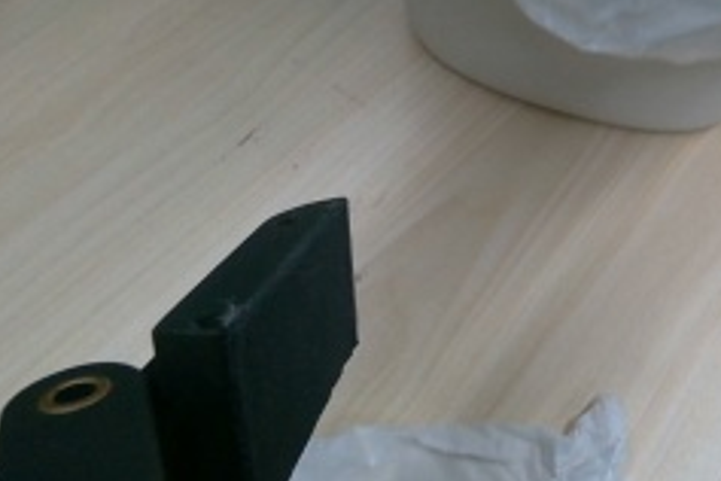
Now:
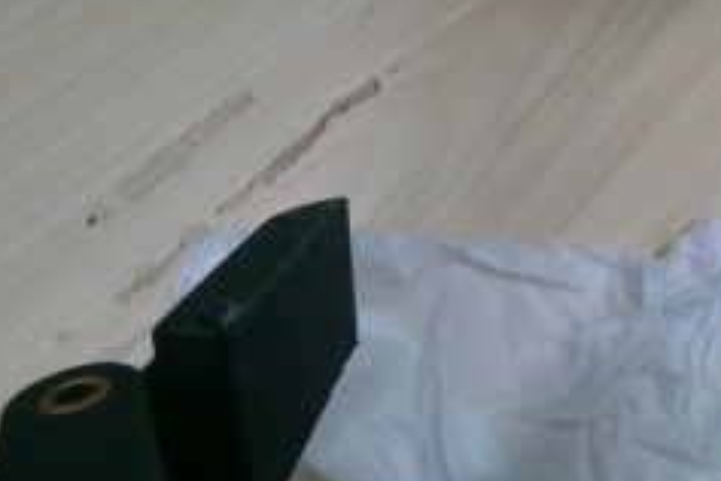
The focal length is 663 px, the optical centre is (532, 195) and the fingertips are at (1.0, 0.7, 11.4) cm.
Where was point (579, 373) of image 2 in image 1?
out of view
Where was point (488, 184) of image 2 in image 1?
[435, 375]
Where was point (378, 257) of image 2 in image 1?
[351, 451]
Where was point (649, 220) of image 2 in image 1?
[561, 398]
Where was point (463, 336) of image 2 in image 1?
out of view
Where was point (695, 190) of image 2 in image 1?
[597, 368]
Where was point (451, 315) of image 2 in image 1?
out of view
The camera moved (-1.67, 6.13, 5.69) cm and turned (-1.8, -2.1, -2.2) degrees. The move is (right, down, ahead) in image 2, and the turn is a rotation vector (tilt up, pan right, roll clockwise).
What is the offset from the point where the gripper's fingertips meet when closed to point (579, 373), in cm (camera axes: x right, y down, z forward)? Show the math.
Same point in image 1: out of view, so can't triangulate
Estimated depth ≈ 17.0 cm
Right of the camera = (x − centre x) × depth / focal length = (579 − 532) × 17.0 / 663 = 1.2 cm
Down from the camera = (y − centre y) × depth / focal length = (373 − 195) × 17.0 / 663 = 4.6 cm
From the fingertips = (right, down, depth) − fingertips = (1.2, 4.6, 17.0) − (1.0, 0.7, 11.4) = (0.2, 3.9, 5.6) cm
Is that point where the fingertips would close? no
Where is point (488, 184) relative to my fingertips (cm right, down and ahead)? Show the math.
Same point in image 1: (435, 375)
Lens distortion: small
Without the rotation = (435, 375) rotated by (1.8, 2.1, 2.2) degrees = (454, 349)
Parallax in y = 349 − 184 = 165 px
Pixels from centre = 349 − 195 = 154 px
Depth = (focal length × move down − pixels from centre × move ahead) / parallax = (663 × 6.13 − 154 × 5.69) / 165 = (4064.19 − 876.26) / 165 = 3187.93 / 165 = 19.3 cm
Right of the camera = (x − centre x) × depth / focal length = (488 − 532) × 19.3 / 663 = -1.3 cm
Down from the camera = (y − centre y) × depth / focal length = (184 − 195) × 19.3 / 663 = -0.3 cm
From the fingertips = (right, down, depth) − fingertips = (-1.3, -0.3, 19.3) − (1.0, 0.7, 11.4) = (-2.3, -1.0, 7.9) cm
Is that point where the fingertips would close? no
